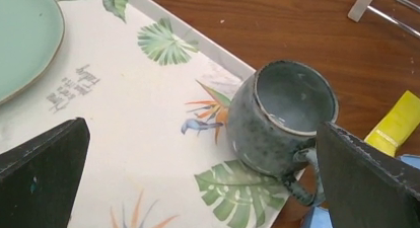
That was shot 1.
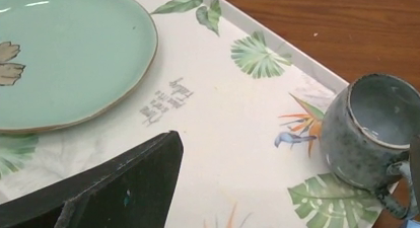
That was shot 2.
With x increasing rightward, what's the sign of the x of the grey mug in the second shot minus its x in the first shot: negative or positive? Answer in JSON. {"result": "positive"}
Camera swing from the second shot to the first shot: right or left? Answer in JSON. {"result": "right"}
